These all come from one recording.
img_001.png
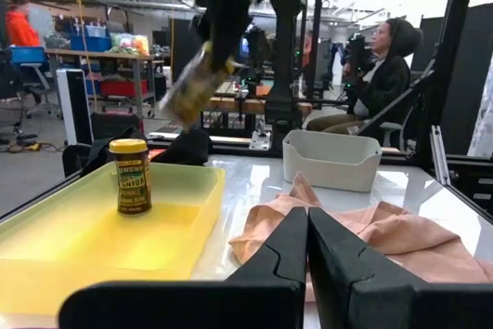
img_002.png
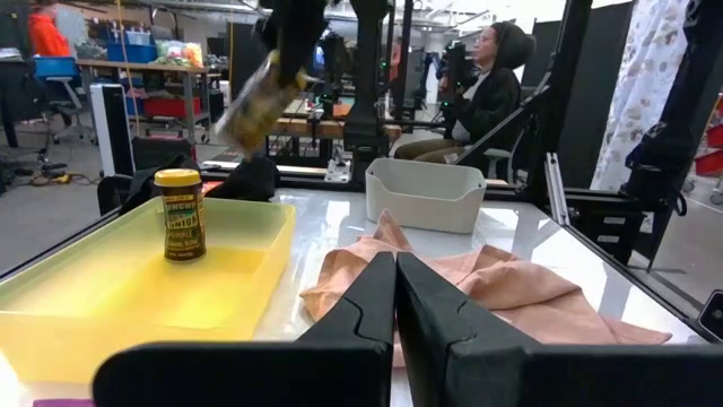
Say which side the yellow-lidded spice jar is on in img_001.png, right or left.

left

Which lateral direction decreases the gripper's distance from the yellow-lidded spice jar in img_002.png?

left

